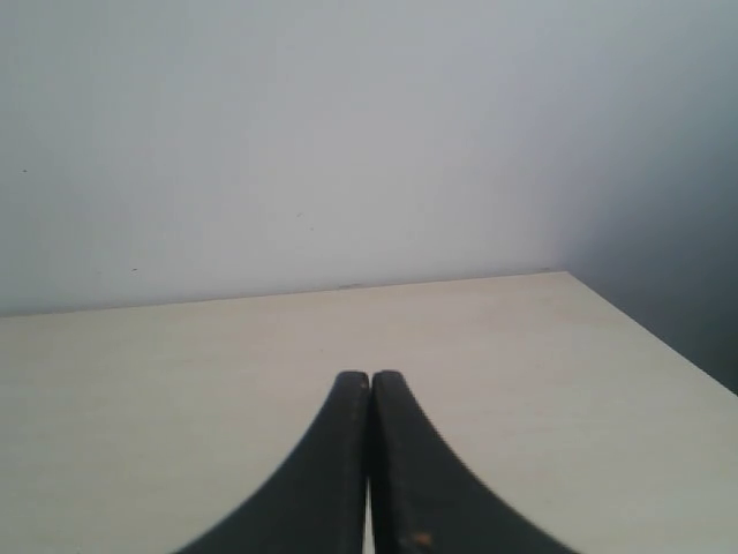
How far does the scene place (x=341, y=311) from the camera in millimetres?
675

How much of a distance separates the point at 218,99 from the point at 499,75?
318 millimetres

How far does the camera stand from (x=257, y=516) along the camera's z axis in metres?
0.067

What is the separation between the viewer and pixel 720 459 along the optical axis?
1.457 ft

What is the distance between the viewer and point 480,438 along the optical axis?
461 millimetres

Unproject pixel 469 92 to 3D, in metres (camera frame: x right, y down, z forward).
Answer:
(0.120, -0.187, 0.661)

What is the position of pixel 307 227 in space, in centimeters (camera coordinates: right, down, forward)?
(-7.3, -3.2, 70.0)

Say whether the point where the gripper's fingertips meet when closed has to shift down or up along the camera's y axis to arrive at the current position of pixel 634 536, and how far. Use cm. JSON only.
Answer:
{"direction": "down", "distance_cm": 15.0}

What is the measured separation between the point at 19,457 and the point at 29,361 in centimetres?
15.2

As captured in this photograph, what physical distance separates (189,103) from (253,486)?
0.400 m

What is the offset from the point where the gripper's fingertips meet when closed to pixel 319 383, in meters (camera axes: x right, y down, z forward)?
(-0.045, 0.088, 0.415)

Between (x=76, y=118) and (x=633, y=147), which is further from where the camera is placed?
(x=633, y=147)

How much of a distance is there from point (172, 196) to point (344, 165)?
0.201m

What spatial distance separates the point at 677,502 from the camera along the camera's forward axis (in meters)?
0.401

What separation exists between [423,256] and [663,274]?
0.369 meters

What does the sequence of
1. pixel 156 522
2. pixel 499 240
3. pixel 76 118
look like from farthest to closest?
pixel 499 240 → pixel 76 118 → pixel 156 522

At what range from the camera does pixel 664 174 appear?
755 mm

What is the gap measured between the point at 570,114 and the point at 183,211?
47.5 cm

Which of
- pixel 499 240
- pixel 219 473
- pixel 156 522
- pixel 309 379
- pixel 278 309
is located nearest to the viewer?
pixel 156 522

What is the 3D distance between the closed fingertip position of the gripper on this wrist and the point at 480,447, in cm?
36.3

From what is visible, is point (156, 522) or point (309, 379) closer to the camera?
point (156, 522)

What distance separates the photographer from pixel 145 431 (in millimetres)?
471

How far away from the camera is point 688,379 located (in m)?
0.546

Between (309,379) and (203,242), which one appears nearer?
(309,379)

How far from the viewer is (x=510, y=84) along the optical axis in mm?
663

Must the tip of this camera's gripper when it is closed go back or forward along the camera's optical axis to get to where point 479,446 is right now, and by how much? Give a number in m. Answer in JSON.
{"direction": "forward", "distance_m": 0.333}

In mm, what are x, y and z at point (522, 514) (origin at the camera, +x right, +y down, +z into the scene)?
(106, 176, 389)
